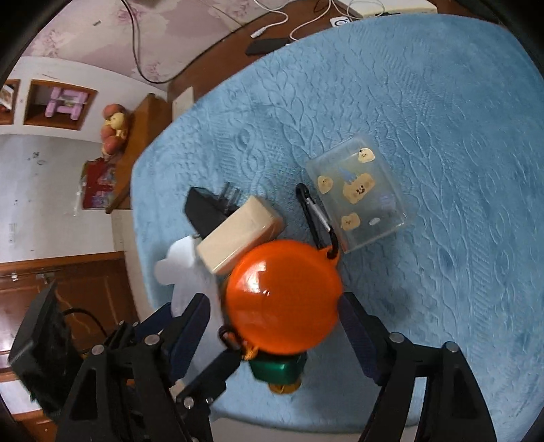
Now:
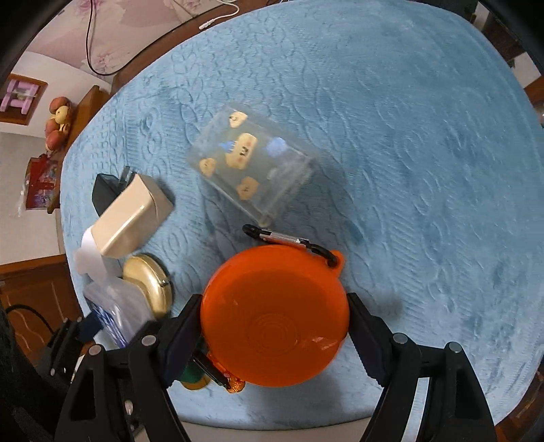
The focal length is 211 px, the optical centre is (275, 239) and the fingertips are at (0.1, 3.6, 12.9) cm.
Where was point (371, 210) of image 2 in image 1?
[460, 240]
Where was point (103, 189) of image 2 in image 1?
[201, 204]
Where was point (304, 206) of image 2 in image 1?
[409, 235]
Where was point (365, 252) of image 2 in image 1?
[453, 276]
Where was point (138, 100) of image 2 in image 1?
[226, 114]
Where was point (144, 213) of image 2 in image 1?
[262, 235]
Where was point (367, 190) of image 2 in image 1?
[458, 222]
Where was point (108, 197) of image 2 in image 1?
[210, 213]
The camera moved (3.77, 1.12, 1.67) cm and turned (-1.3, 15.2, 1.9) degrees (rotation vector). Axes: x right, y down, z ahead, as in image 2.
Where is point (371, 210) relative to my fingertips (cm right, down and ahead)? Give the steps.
Same point in image 1: (460, 240)
Lens distortion: large, but it mostly cancels out here
Without the rotation = (460, 240) rotated by (1.3, -15.2, -1.9) degrees = (378, 231)
Shift in y = 231 - 210 = 21 px
Pixels from centre = 231 - 239 = -8 px
Depth = (focal length * move down - pixels from centre * move ahead) / shift = (211 * 1.12 - (-8) * 1.67) / 21 = (236.32 - (-13.36)) / 21 = 249.68 / 21 = 11.9 cm
Right of the camera ~ 5.9 cm
Down from the camera ~ -1.8 cm
From the fingertips = (right, down, depth) - fingertips = (5.9, -1.8, 11.9) - (0.1, 3.6, 12.9) = (5.8, -5.4, -1.0) cm
Between the fingers? no
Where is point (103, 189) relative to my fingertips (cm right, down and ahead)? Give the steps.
Same point in image 1: (201, 204)
Lens distortion: too large to triangulate
Estimated depth ~ 12.7 cm
Right of the camera ~ -14.3 cm
Down from the camera ~ -4.2 cm
From the fingertips = (right, down, depth) - fingertips = (-14.3, -4.2, 12.7) - (0.1, 3.6, 12.9) = (-14.4, -7.8, -0.2) cm
Between the fingers? no
